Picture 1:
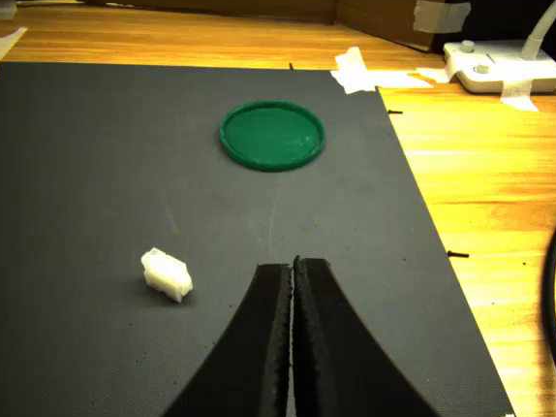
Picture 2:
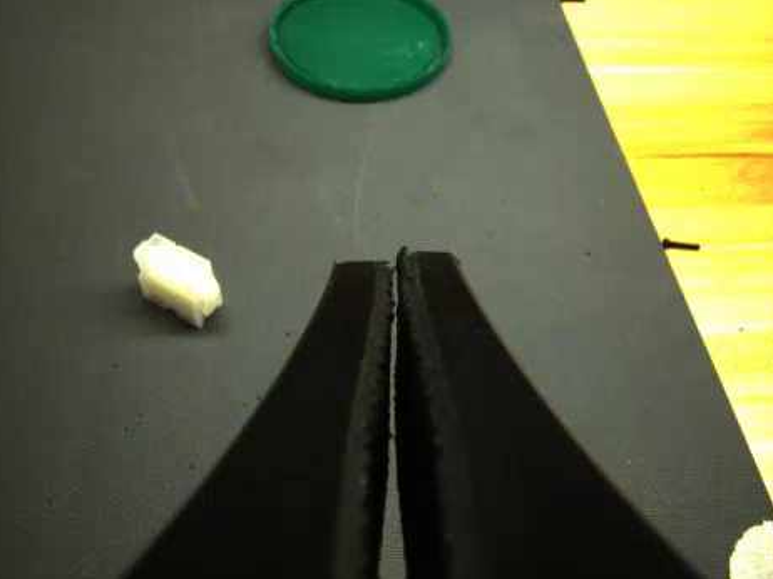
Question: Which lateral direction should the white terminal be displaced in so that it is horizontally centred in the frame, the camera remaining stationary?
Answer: right

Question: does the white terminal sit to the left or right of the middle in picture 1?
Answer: left

